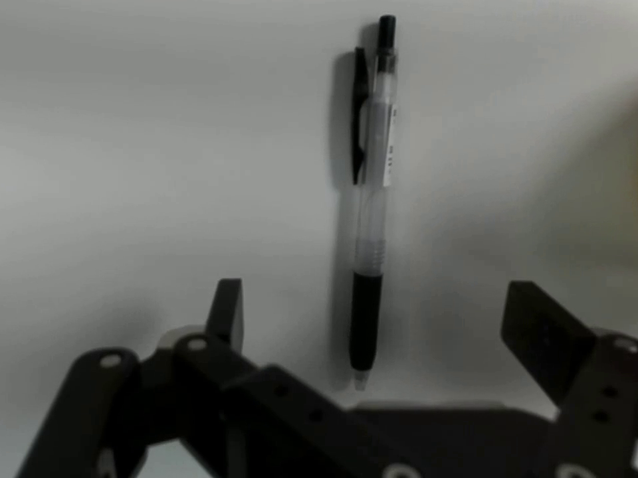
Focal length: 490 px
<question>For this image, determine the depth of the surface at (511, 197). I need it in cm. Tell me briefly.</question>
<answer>Relative to the camera, the surface at (511, 197) sits at a depth of 19.2 centimeters.</answer>
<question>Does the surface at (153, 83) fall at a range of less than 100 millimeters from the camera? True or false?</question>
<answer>False.</answer>
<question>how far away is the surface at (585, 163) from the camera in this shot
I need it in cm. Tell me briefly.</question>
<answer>The camera is separated from the surface at (585, 163) by 19.0 centimeters.</answer>
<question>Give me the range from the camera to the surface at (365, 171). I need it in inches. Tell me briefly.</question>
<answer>The surface at (365, 171) appears at a camera distance of 7.1 inches.</answer>
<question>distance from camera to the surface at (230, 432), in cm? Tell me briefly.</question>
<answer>Measured from the camera, the surface at (230, 432) is 9.5 centimeters away.</answer>
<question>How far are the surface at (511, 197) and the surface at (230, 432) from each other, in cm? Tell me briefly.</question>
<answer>From the surface at (511, 197) to the surface at (230, 432) it is 14.3 centimeters.</answer>
